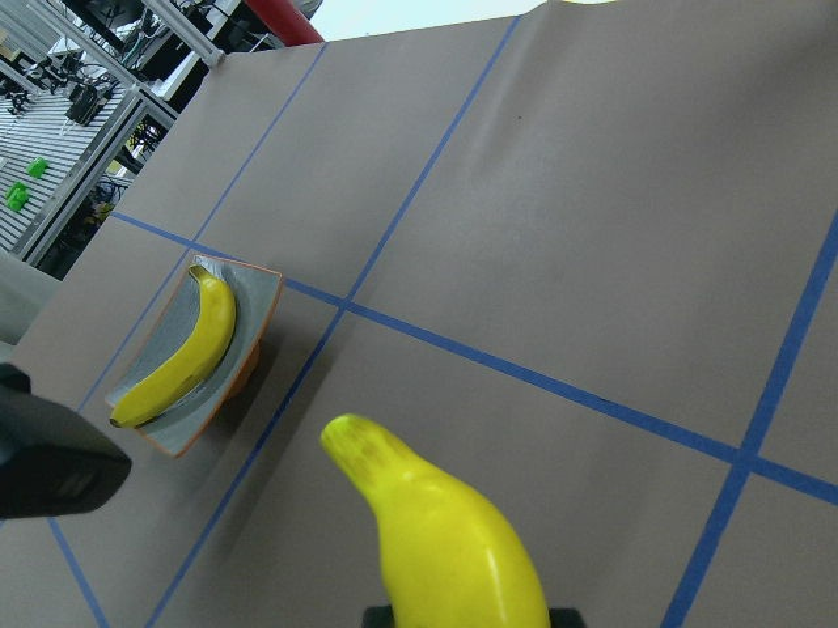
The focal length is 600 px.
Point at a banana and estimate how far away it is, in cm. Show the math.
Pixel: (458, 569)
Edges: (379, 548), (490, 503)
Apparent span = sqrt((490 - 379)**2 + (548 - 503)**2) = 120 px
Real span ~ 3.0 cm
Distance = focal length * real span / apparent span = 600 * 3.0 / 120 = 15.0 cm
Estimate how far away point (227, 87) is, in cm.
116.9
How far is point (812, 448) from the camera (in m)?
0.34
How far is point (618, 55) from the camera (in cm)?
57.7
